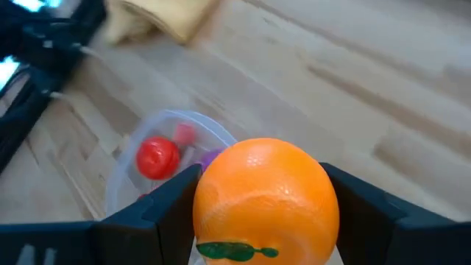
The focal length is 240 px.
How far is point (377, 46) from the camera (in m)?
0.252
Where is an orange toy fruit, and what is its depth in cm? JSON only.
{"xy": [266, 199], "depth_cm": 7.0}
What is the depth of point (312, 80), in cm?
27.3
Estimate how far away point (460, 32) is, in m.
0.225
